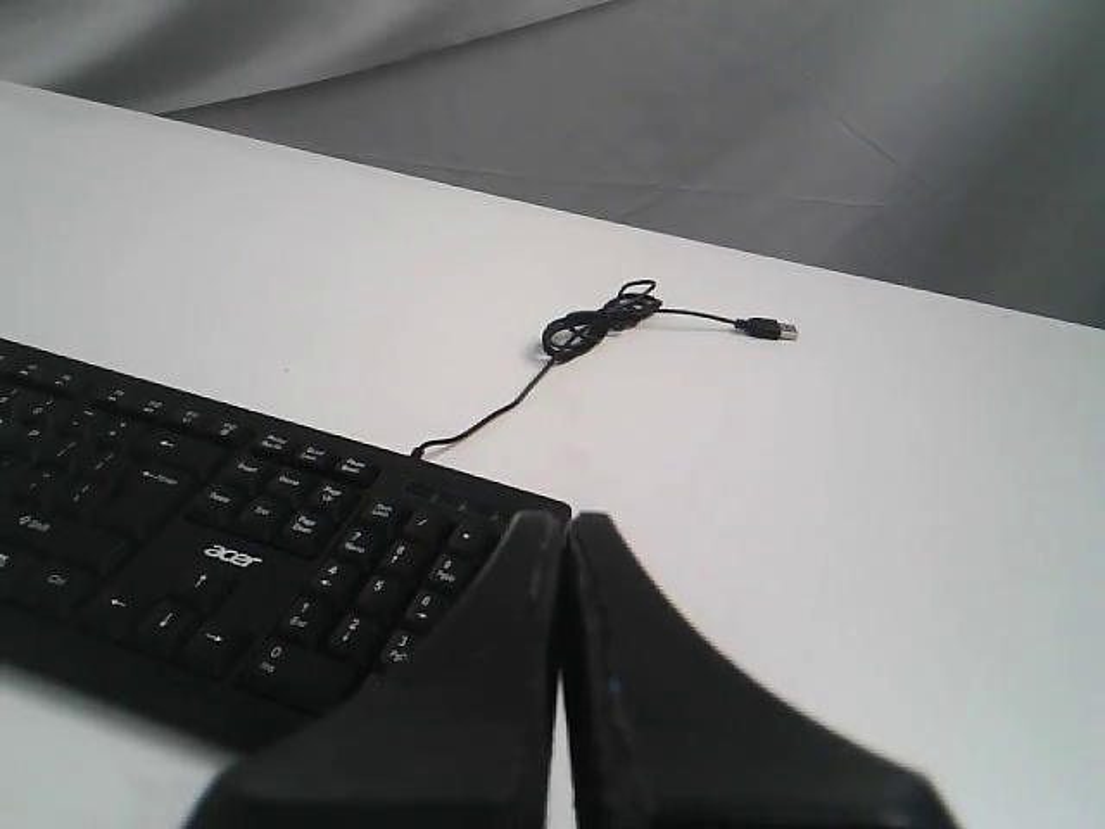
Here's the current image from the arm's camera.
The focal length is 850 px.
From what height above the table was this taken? It's 266 millimeters up.
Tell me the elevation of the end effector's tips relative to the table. I'd estimate 171 millimeters.
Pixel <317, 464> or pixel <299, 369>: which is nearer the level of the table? Pixel <299, 369> is lower.
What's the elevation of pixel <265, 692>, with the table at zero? It's 19 millimeters up.
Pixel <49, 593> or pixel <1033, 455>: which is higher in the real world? It's pixel <49, 593>.
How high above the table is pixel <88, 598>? Its height is 20 millimeters.
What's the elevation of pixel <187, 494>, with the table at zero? Its height is 22 millimeters.
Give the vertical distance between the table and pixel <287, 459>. It's 23 millimeters up.
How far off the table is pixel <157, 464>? It's 23 millimeters up.
